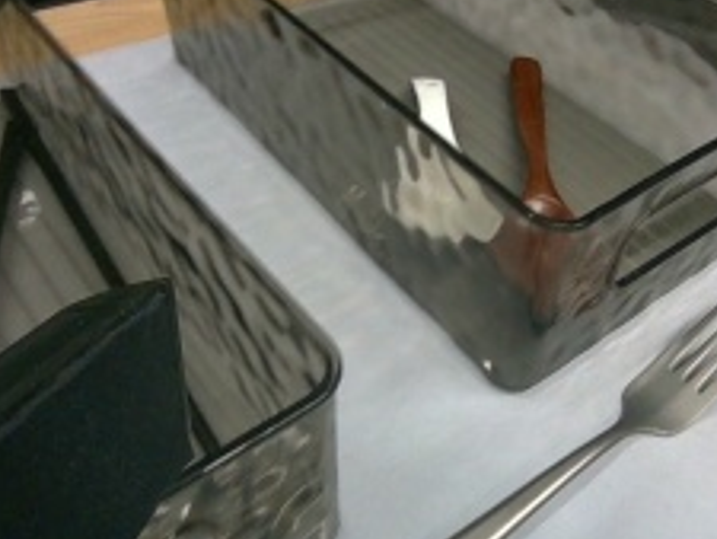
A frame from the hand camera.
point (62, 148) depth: 281 millimetres
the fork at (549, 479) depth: 200 millimetres
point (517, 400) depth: 221 millimetres
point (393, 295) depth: 254 millimetres
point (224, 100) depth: 328 millimetres
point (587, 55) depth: 324 millimetres
